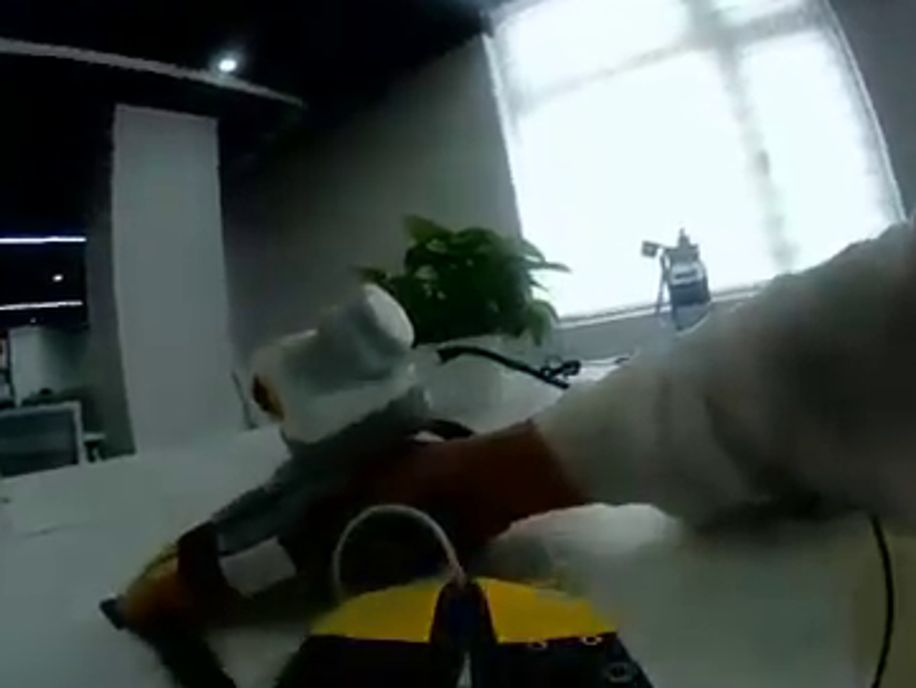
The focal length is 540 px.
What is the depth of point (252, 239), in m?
3.585
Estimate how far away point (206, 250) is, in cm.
269.1
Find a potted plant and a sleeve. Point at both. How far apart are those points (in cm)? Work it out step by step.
Potted plant: pixel (465, 283), depth ≈ 89.7 cm
Sleeve: pixel (866, 410), depth ≈ 18.0 cm
Gap across the image ≈ 19.1 cm
Depth gap = 89.7 - 18.0 = 71.7 cm
Total distance = sqrt(gap across the image^2 + depth gap^2) = sqrt(19.1^2 + 71.7^2) = 74.2 cm
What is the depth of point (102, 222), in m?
2.362
